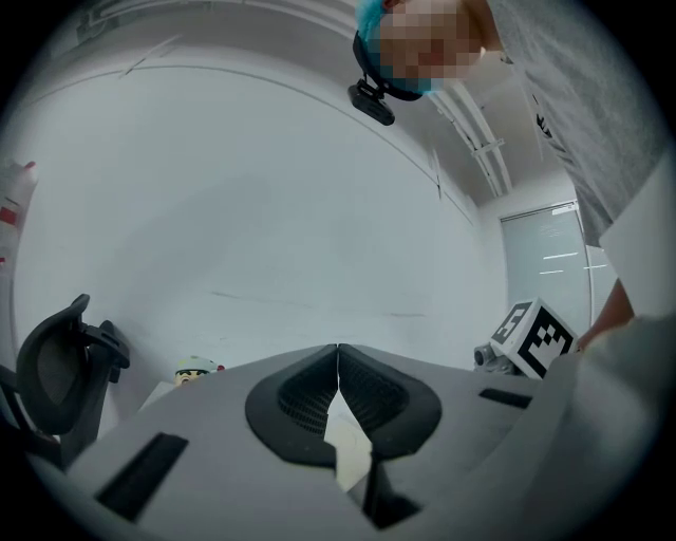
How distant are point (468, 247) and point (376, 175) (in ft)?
4.421

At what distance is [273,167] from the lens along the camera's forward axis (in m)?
0.523

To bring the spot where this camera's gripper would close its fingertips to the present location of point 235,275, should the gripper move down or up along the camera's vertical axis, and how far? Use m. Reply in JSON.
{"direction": "up", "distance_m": 0.032}

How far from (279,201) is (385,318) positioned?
2.205ft

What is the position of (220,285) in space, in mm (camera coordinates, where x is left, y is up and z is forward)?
(355, -53, 419)

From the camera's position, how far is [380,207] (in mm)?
771

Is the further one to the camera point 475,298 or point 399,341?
point 475,298

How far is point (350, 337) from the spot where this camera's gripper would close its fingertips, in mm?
555

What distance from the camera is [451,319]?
1.070 meters

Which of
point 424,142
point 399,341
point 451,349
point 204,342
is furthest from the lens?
point 424,142

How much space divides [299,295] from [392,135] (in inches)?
48.74

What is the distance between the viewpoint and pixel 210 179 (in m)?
0.414

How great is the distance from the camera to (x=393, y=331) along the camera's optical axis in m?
0.736

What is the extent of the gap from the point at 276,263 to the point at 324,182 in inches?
15.70

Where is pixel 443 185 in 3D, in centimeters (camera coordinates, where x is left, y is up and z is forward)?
(-99.4, 78.2, 123.6)

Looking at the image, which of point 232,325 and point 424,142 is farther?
point 424,142

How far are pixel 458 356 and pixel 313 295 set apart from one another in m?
1.520

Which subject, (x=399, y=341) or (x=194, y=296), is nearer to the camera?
(x=194, y=296)

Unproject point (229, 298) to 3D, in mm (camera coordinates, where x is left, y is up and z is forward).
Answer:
(329, -92, 429)

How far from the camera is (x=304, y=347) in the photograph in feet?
1.715

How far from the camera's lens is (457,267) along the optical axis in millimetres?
1193

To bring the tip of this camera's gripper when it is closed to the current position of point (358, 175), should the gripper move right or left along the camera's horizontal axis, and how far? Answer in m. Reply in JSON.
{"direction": "right", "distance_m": 0.097}

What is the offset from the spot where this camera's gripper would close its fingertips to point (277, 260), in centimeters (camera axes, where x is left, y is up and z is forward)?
(20.8, 8.0, 40.1)

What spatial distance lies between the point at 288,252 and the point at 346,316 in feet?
1.094

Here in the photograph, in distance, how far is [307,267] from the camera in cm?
56.0

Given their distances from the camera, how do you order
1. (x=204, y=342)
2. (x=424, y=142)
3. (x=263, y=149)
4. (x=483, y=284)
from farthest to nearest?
(x=483, y=284), (x=424, y=142), (x=263, y=149), (x=204, y=342)

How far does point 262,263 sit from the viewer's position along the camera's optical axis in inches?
19.20
